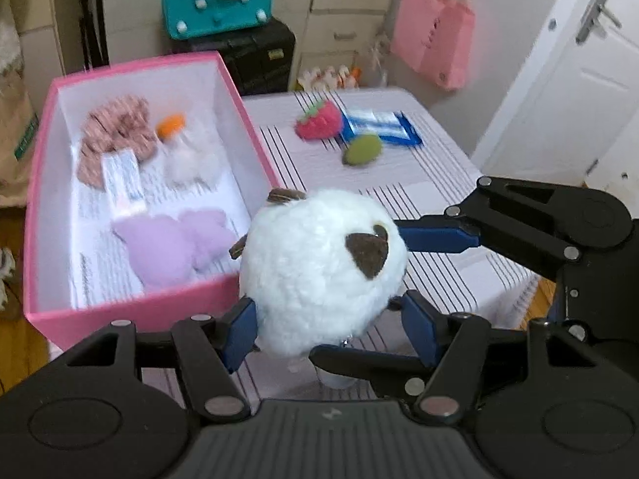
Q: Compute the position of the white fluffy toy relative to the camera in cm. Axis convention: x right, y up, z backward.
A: (-15.1, 6.1, -36.9)
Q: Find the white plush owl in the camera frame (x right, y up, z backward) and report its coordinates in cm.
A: (-0.4, -2.1, -13.9)
